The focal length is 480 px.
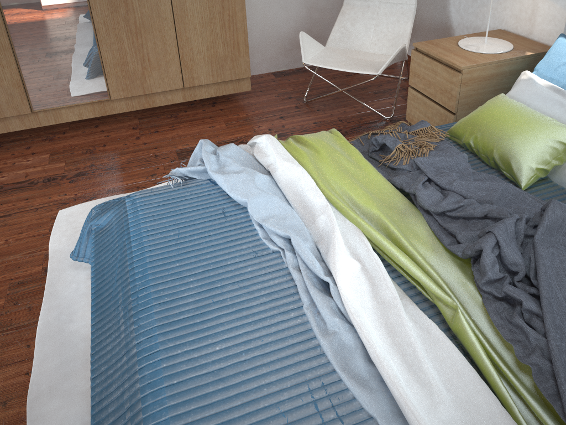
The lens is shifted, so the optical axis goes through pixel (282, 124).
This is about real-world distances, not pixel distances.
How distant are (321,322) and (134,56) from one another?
2.06m

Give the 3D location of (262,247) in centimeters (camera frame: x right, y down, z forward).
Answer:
(-7, 40, 158)

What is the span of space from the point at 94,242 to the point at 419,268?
45.4 inches

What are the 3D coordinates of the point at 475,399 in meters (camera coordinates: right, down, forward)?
(0.42, 0.59, 1.04)

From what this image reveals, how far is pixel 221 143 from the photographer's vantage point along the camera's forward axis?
284 cm

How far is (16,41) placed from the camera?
261cm

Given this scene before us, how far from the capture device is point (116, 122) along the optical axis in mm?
3145

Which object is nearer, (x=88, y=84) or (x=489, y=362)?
(x=489, y=362)

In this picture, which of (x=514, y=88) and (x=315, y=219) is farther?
(x=514, y=88)

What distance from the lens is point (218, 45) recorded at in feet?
9.79

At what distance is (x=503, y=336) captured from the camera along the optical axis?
1130 mm

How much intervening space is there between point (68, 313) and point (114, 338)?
0.49 metres

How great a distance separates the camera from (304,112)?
316cm

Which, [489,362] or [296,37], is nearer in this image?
[489,362]

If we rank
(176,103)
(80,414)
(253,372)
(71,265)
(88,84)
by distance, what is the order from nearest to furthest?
(253,372)
(80,414)
(71,265)
(88,84)
(176,103)

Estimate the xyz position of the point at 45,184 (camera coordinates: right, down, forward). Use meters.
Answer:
(-1.24, 0.31, 2.53)

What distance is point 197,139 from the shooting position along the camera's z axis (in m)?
2.89

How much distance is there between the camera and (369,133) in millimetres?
2214

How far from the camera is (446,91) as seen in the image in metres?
2.50

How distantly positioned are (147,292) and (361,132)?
176 centimetres

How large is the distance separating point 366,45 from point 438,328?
2392 millimetres

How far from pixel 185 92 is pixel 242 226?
5.18 ft

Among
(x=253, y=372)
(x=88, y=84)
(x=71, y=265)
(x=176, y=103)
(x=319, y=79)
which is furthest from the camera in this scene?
(x=319, y=79)
